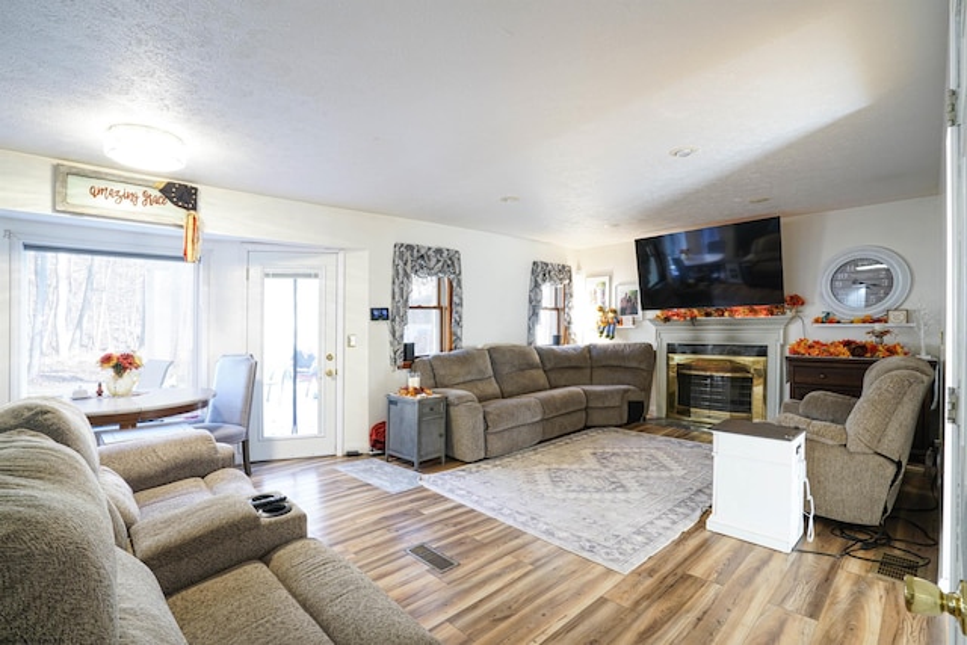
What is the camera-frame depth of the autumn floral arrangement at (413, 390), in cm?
461.3
